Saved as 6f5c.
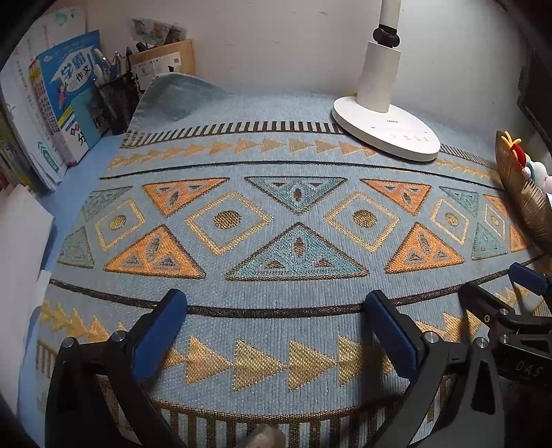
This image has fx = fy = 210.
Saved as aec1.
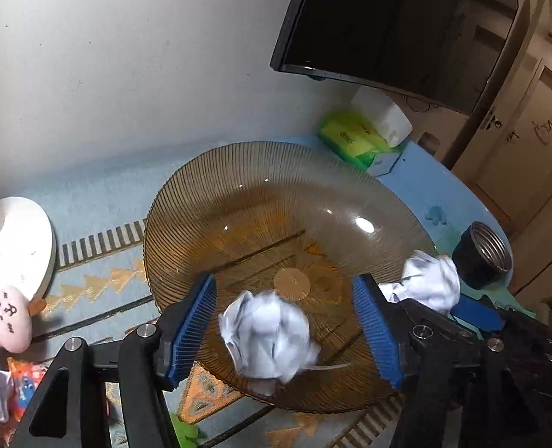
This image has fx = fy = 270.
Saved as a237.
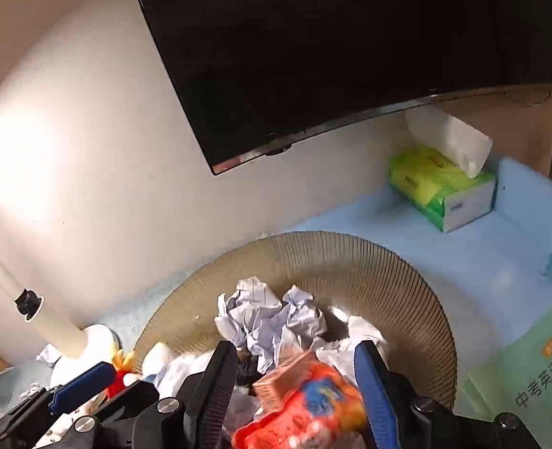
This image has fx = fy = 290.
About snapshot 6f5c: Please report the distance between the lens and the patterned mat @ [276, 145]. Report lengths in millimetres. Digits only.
204
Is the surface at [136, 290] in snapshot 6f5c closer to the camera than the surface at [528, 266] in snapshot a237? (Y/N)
Y
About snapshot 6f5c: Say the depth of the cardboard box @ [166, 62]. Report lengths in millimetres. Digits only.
181
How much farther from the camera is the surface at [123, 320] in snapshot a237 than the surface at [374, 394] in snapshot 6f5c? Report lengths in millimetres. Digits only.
313
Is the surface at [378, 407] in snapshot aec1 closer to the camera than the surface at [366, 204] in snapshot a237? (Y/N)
Y
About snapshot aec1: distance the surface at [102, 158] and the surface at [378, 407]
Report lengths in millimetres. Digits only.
409
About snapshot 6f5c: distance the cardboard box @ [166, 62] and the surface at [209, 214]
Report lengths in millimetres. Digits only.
225
